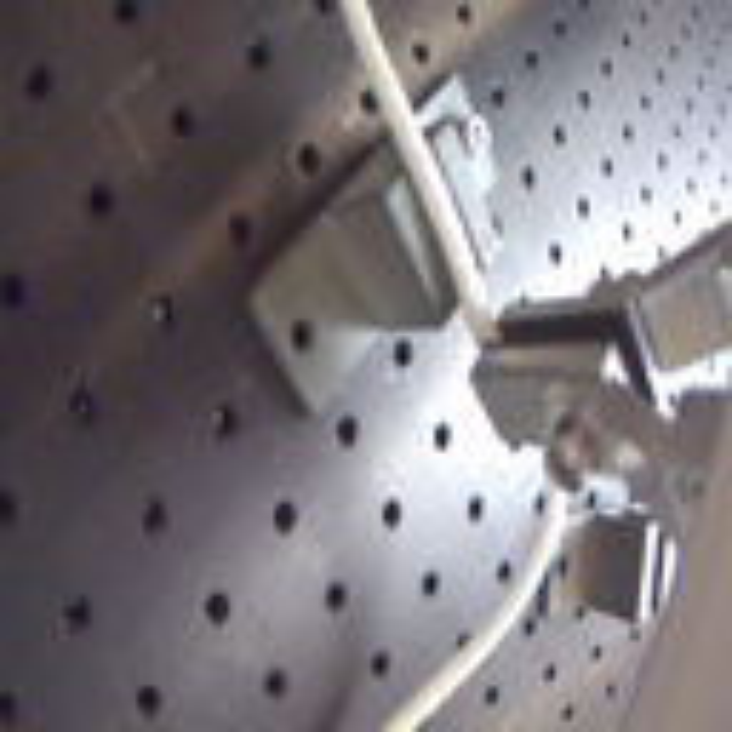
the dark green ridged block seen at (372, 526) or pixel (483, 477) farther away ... Not found.
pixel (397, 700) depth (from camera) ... 177 mm.
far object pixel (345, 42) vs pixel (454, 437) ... Pixel (454, 437).
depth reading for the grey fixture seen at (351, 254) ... 153 mm.
